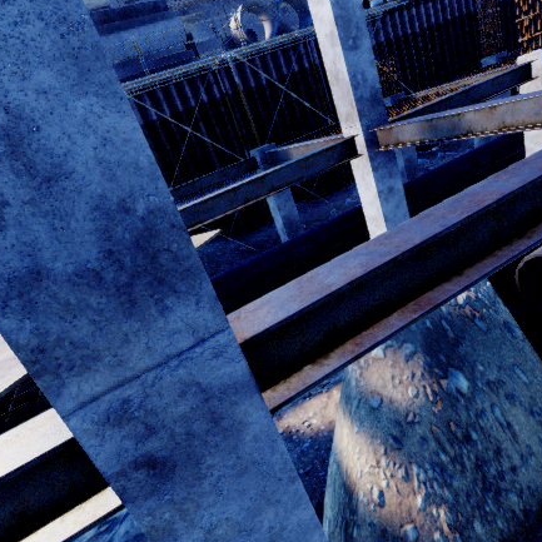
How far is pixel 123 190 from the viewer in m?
1.22

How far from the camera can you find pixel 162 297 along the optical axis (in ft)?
4.34

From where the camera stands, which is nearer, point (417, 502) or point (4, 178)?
point (4, 178)

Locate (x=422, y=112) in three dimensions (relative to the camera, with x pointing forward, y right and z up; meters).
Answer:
(8.05, 3.03, 3.14)

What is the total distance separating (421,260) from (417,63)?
20.1 metres

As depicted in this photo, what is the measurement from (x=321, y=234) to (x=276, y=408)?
8574mm

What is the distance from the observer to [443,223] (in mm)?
2014

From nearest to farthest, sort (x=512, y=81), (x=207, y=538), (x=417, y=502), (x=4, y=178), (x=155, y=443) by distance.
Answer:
(x=4, y=178)
(x=155, y=443)
(x=207, y=538)
(x=417, y=502)
(x=512, y=81)

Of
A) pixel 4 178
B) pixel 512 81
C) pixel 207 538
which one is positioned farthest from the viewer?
pixel 512 81

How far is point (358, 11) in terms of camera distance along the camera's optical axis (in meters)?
6.84

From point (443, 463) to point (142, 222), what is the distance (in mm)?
3717

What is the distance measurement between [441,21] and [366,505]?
2149 centimetres

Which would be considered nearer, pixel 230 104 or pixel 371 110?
pixel 371 110

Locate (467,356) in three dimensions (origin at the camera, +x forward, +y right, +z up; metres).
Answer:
(4.29, 2.17, -0.95)

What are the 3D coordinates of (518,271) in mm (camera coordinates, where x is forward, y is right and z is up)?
(5502, 3484, -11)

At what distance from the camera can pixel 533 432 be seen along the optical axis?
4.27 m

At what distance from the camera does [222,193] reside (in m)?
6.72

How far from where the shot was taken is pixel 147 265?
4.22ft

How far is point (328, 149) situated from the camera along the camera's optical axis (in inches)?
290

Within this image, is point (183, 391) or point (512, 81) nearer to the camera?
point (183, 391)

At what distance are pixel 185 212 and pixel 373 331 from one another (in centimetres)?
507

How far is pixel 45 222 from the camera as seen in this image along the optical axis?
116 cm

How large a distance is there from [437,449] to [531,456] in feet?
4.56
